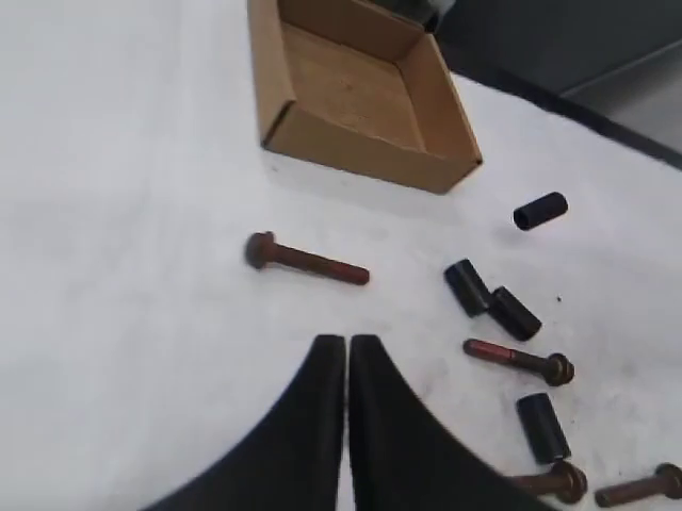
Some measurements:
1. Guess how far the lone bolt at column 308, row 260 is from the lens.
About 28.1 centimetres
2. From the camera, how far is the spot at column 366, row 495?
About 8.3 centimetres
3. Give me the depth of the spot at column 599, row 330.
About 39.6 centimetres
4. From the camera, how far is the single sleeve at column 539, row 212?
About 38.3 centimetres
